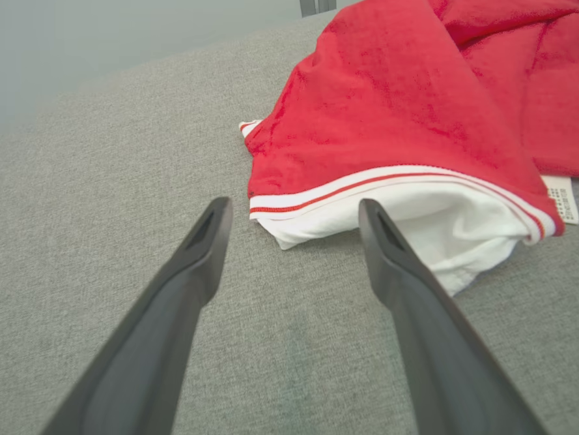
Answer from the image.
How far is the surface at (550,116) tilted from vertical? roughly 85 deg
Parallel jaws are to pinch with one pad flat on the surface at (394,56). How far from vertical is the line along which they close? roughly 35 deg
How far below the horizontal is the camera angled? roughly 58 deg
